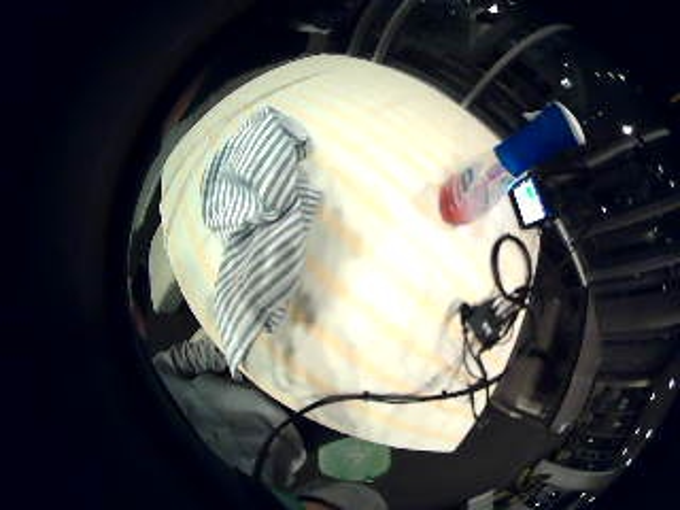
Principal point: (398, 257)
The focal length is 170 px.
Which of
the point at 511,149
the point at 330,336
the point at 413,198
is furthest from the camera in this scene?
the point at 413,198

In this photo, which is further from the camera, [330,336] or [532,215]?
[532,215]

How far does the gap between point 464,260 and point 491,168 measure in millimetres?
167

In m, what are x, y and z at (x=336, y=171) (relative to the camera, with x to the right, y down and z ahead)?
(-0.108, -0.151, 0.269)

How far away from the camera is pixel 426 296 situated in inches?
10.43

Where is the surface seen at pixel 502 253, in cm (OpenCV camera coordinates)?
(22.5, -0.7, 33.5)

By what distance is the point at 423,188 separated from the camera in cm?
30.7

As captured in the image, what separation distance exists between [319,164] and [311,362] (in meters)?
0.321

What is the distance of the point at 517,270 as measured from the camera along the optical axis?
338 millimetres

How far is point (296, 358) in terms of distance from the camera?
19.1cm

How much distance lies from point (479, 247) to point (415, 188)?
16.6cm

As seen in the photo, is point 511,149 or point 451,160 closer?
point 511,149

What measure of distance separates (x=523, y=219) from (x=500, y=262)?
144mm

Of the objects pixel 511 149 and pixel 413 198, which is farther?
pixel 413 198

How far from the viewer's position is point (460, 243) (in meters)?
0.304

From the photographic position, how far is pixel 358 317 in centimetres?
23.1

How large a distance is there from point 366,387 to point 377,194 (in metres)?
0.308

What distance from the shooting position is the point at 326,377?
0.645 feet

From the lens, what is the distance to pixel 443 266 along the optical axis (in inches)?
11.19

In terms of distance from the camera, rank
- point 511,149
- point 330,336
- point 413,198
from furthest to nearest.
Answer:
point 413,198
point 330,336
point 511,149

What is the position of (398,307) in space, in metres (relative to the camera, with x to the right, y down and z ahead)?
(0.000, 0.073, 0.250)

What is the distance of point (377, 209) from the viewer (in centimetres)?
27.4

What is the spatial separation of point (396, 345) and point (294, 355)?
5.96 inches
